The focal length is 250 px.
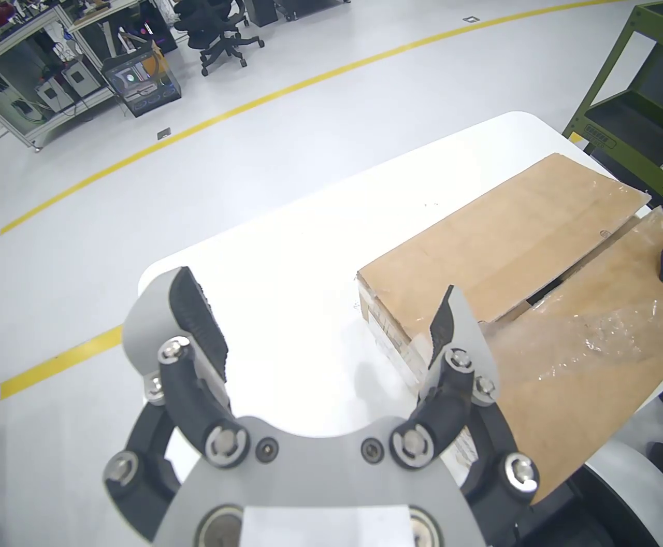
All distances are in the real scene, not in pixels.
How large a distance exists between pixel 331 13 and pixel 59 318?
12.438ft

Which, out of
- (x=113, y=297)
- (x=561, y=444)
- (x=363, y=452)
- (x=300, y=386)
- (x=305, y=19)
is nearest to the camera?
(x=363, y=452)

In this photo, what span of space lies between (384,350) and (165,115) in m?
2.706

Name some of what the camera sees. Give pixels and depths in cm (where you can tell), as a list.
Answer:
- shelf [616, 103]
- box [518, 243]: 25.4 cm

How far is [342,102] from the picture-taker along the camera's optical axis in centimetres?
174.9

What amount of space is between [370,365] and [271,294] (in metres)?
0.214

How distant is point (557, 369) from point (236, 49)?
3541mm

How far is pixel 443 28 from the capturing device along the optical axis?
81.82 inches

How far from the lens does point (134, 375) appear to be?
3.550 ft

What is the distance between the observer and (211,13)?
1927 mm

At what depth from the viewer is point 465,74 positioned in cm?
170.8

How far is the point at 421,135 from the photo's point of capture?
4.883ft

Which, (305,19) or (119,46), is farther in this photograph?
(305,19)

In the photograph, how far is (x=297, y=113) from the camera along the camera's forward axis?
1.775 meters

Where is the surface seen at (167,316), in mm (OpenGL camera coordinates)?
(-52, -13, -81)

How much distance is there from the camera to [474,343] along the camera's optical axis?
0.308 ft

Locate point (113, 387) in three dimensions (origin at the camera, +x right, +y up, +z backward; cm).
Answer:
(-95.5, -50.0, -106.7)

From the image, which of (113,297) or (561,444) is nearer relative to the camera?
(561,444)
